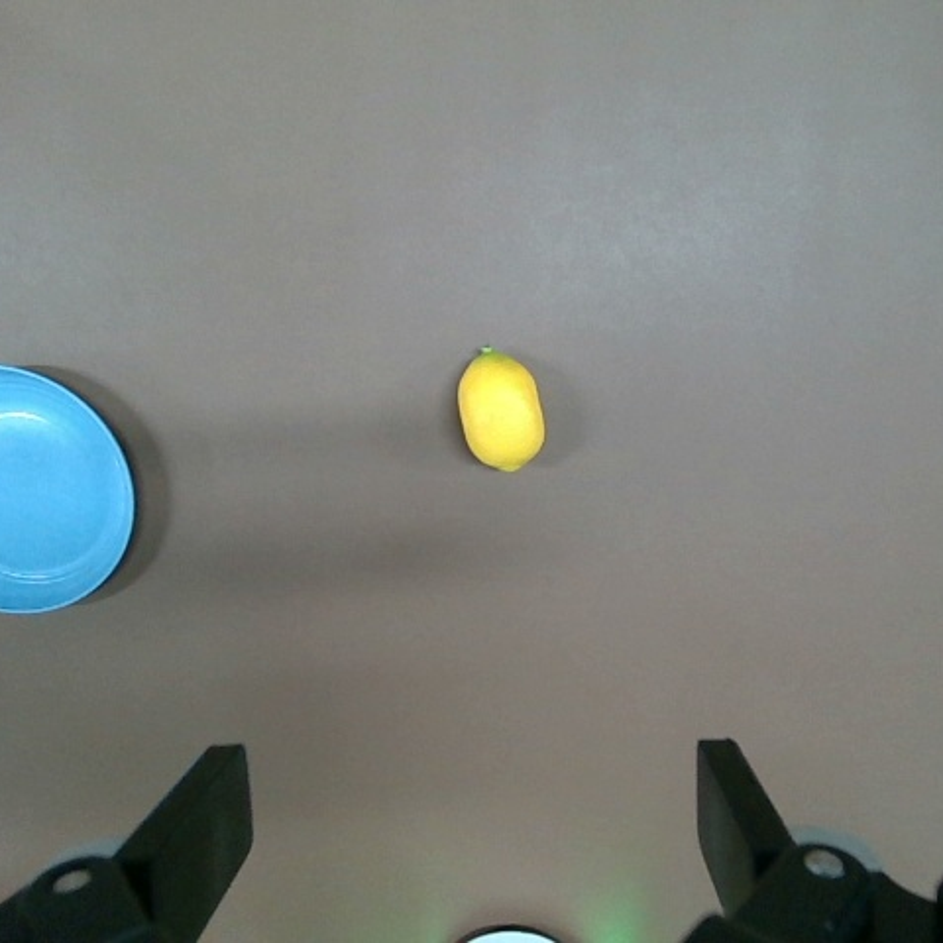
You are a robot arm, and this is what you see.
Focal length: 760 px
1. For alignment with the lemon, how much vertical motion in the tool frame does the gripper need?
A: 2.4 inches up
B: 2.4 inches down
A
2. The lemon — how far ahead of the fingertips along the approach axis?
A: 40.1 inches
B: 24.8 inches
C: 15.3 inches
D: 64.8 inches
C
